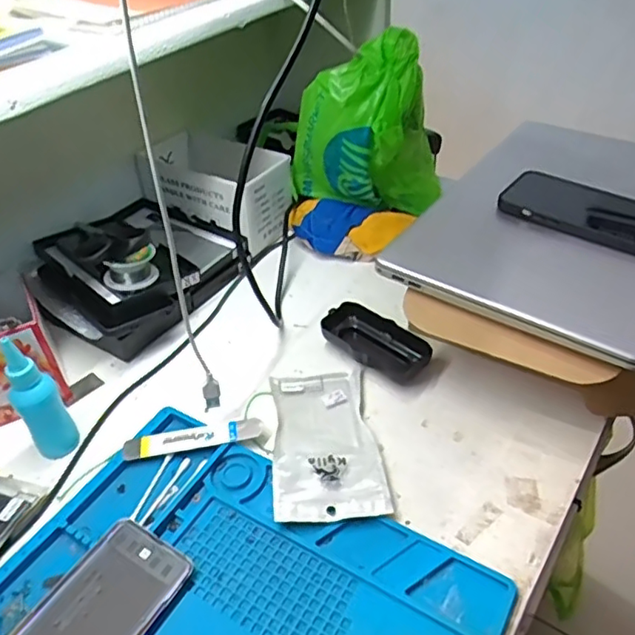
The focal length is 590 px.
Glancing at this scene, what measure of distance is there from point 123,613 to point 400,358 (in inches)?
12.50

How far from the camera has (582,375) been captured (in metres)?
0.458

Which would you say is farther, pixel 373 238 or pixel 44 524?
pixel 373 238

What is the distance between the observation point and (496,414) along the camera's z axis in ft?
1.702

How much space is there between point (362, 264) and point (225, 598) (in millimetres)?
406

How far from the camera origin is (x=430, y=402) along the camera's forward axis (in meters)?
0.529

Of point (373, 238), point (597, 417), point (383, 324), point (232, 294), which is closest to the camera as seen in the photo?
point (597, 417)

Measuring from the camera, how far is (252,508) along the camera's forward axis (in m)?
0.456

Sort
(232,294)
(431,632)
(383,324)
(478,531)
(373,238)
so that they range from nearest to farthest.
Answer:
1. (431,632)
2. (478,531)
3. (383,324)
4. (232,294)
5. (373,238)

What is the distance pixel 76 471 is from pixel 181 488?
9.6 cm

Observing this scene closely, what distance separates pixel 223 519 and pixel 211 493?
0.026 meters

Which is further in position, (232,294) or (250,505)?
(232,294)

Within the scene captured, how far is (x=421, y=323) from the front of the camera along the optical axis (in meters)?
0.521

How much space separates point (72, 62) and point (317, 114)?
0.293 metres

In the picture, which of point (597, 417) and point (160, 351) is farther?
point (160, 351)

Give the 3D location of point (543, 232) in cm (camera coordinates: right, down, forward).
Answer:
(21.5, -8.1, 56.2)

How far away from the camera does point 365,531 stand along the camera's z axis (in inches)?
17.13

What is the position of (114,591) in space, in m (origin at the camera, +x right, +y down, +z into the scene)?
(-0.139, 0.187, 0.403)

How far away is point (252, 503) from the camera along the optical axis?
459 millimetres

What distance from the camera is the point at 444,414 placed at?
51.9 centimetres

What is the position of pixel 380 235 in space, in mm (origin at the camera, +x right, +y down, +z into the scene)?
(77, -101, 726)

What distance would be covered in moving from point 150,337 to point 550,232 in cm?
40.4

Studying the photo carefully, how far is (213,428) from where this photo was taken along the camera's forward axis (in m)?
0.512
